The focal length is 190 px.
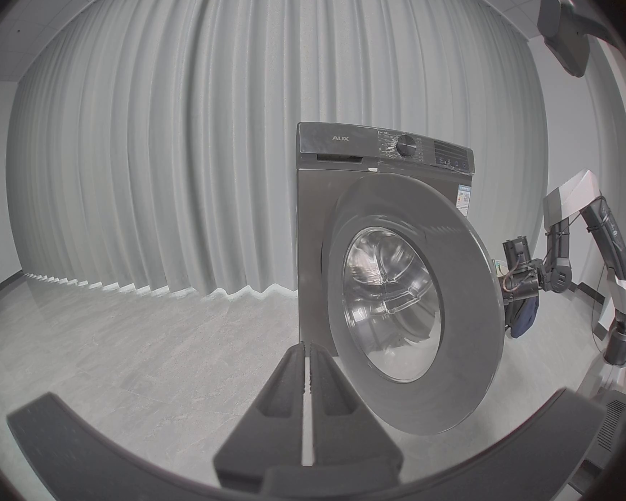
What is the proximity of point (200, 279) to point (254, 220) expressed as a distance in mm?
514

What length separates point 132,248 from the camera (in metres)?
0.937

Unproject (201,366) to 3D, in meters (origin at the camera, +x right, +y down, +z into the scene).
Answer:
(-0.460, 0.489, 0.633)

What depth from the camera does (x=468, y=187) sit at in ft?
1.701

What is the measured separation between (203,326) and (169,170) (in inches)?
35.62

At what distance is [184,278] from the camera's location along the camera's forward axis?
1091 mm

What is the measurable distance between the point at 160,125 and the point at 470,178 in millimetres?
1495

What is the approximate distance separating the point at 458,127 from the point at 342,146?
3.996 feet

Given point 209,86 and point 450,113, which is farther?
point 450,113

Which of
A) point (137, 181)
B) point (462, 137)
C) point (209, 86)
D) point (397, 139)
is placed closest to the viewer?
point (397, 139)

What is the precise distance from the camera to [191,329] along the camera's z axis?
2.672 ft

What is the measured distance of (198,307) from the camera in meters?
0.987

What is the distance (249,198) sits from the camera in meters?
0.953

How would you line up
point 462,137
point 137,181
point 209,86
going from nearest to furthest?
1. point 209,86
2. point 137,181
3. point 462,137

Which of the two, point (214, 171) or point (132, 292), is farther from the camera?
point (132, 292)

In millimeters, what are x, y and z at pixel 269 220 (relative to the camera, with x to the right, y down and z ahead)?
(-248, -173, 1042)

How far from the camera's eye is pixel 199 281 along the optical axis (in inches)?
41.44

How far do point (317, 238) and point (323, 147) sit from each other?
0.809 ft

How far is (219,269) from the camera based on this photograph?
108.4 cm

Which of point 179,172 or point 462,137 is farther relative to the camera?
point 462,137

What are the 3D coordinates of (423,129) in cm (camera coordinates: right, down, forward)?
(68.4, -72.7, 92.3)

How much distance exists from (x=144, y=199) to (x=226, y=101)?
29.65 inches

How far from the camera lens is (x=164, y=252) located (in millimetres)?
966
